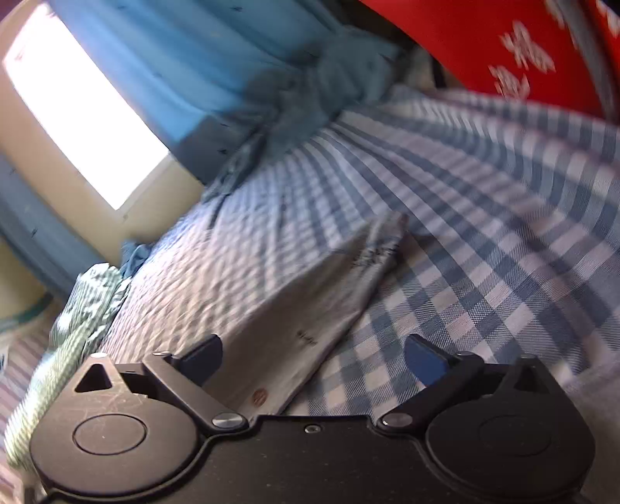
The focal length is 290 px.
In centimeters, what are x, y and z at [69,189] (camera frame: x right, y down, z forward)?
(-130.8, -41.0, 110.0)

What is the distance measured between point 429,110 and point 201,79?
1041 mm

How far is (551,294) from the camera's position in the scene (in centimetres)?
12.2

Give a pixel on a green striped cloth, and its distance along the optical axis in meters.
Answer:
(78, 322), 0.785 meters

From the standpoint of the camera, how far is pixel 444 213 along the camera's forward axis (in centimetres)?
23.1

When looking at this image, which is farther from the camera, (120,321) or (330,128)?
(120,321)

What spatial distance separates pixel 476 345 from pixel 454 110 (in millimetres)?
269

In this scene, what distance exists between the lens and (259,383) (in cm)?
22.8

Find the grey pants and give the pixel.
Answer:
(310, 295)

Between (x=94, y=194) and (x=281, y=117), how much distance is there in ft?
3.466

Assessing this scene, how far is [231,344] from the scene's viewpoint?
0.243 m

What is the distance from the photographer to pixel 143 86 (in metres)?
0.945

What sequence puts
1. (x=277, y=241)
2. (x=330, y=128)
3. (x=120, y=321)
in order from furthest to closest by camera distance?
(x=120, y=321)
(x=330, y=128)
(x=277, y=241)

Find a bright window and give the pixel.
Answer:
(78, 113)

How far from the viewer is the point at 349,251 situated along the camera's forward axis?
10.10 inches

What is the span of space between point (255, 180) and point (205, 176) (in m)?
0.527

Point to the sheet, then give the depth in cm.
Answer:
[484, 233], 18.7 cm

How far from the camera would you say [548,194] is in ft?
0.528

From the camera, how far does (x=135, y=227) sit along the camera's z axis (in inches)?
50.86

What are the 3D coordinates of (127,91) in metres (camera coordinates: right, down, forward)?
(-0.824, -0.774, 0.908)

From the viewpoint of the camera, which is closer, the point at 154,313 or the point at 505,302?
the point at 505,302
